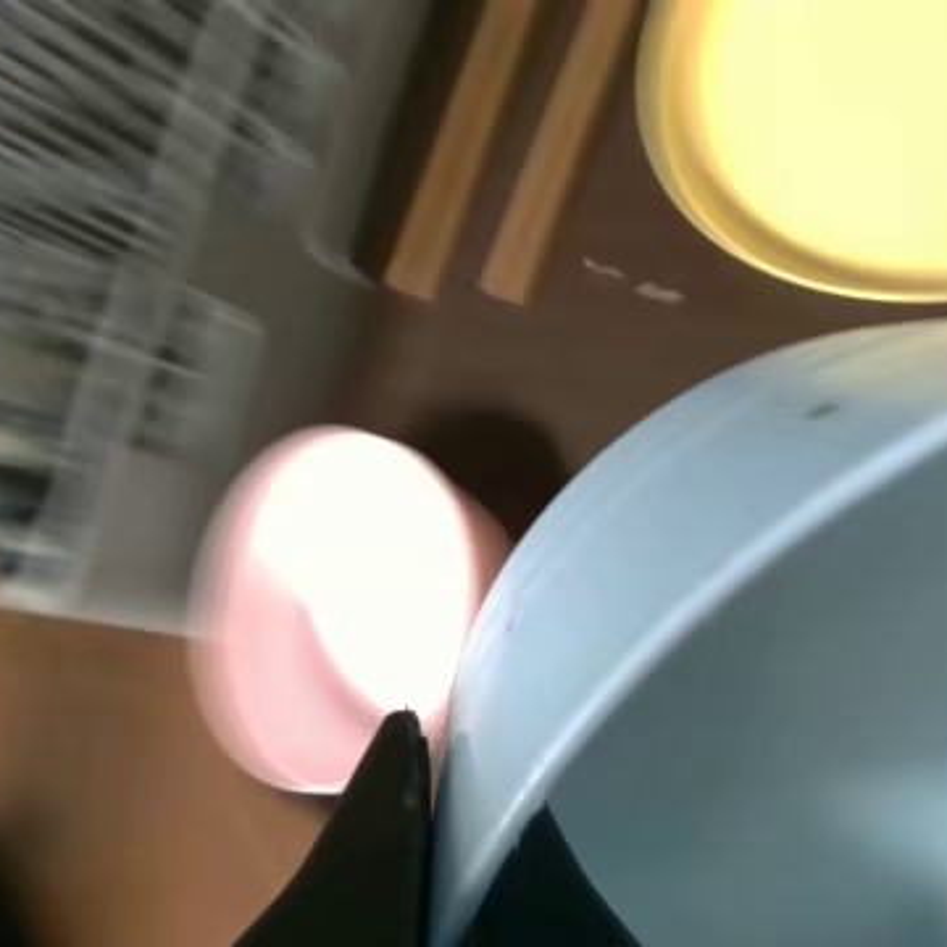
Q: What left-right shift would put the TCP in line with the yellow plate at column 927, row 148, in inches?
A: right 5.5 in
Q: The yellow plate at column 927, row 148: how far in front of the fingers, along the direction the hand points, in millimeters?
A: 187 mm
